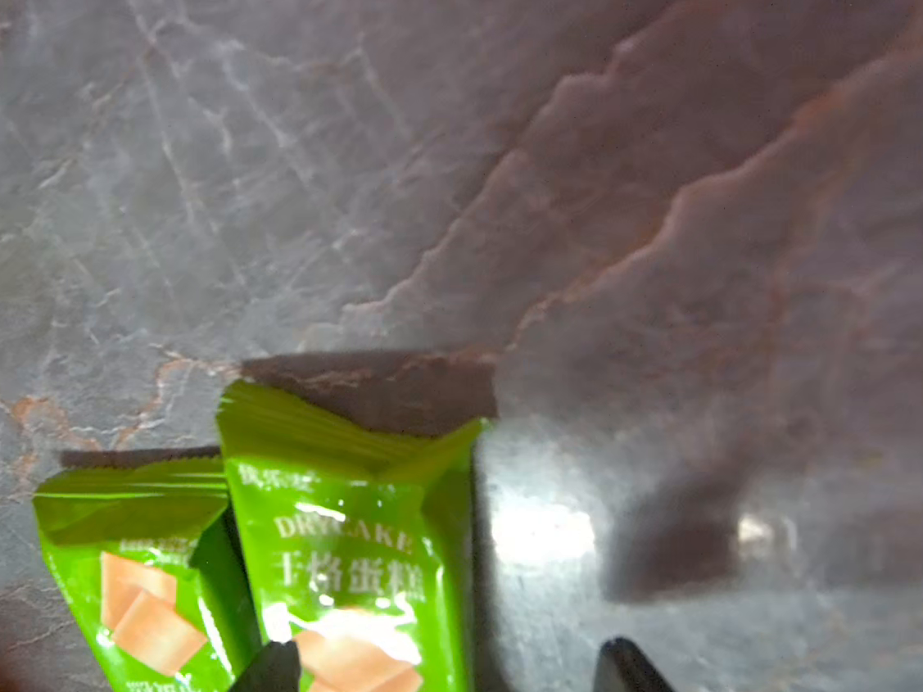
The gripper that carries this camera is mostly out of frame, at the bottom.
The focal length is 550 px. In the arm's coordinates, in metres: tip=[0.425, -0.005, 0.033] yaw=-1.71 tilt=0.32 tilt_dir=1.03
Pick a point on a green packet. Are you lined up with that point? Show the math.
Green packet: at (354, 504)
Where the gripper would land: (451, 652)
Gap right in the image ≈ -0.017 m
Gap up in the image ≈ 0.027 m
Image right, in the arm's axes = (cos(yaw), sin(yaw)) = (cos(-1.71), sin(-1.71)) = (-0.139, -0.990)
Image up, in the arm's axes = (-sin(yaw), cos(yaw)) = (0.990, -0.139)
Move = gap right × image right + gap up × image up = -0.017 × (-0.139, -0.990) + 0.027 × (0.990, -0.139) = (0.029, 0.013) m
Target = tip + move = (0.425, -0.005) + (0.029, 0.013) = (0.454, 0.008) m
Distance to move = √(0.029² + 0.013²) = 0.032 m
Lined up (within 0.02 m)? 0.032 ≥ 0.02, so no
